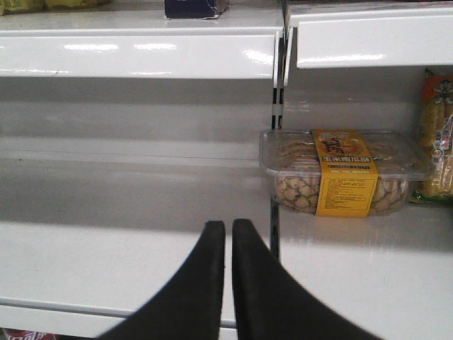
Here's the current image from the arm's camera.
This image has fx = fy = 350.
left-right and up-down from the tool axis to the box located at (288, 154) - 9.9cm right / 11.1cm down.
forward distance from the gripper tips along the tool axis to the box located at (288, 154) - 39.4cm.
